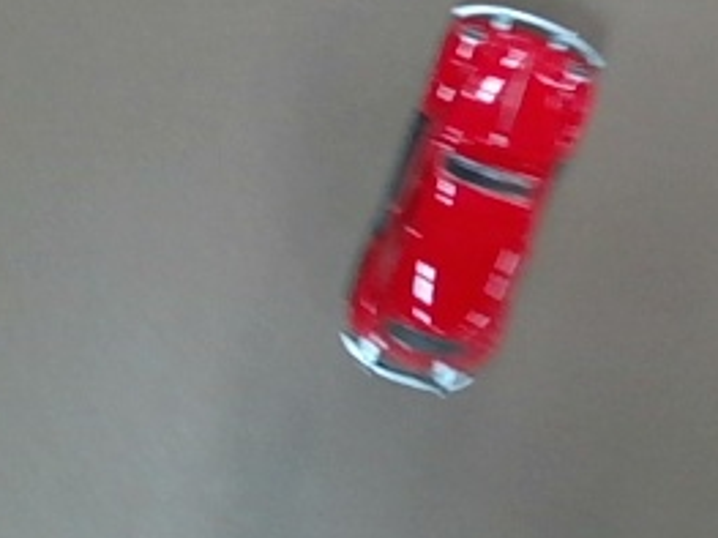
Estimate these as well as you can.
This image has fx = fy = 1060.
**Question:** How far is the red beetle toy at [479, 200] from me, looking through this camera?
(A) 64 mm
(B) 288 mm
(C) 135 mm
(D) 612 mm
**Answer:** (B)

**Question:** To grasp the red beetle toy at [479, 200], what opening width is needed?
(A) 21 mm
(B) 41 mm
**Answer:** (B)

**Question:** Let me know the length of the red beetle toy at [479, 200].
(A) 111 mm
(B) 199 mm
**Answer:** (A)

